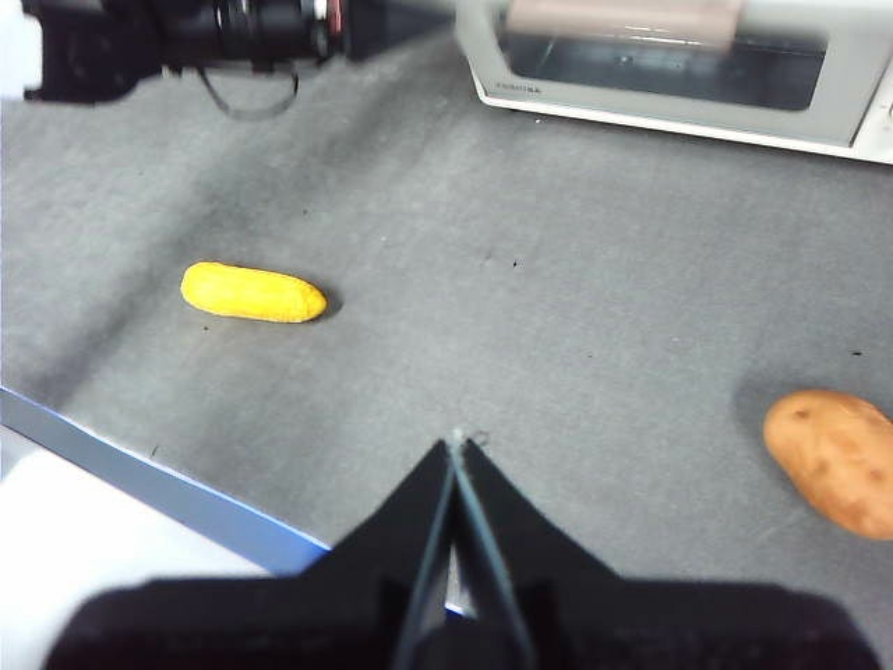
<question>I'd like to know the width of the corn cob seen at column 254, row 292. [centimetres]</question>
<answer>Looks like 4.1 centimeters.</answer>
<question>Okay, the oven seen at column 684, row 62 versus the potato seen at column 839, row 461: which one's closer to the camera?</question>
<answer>Pretty sure it's the potato.</answer>
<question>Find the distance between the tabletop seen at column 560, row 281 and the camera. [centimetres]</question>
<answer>About 49.7 centimeters from the camera.</answer>
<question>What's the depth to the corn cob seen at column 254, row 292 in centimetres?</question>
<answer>I'd estimate 51.5 centimeters.</answer>
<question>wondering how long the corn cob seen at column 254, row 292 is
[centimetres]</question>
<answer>Somewhere around 13.3 centimeters.</answer>
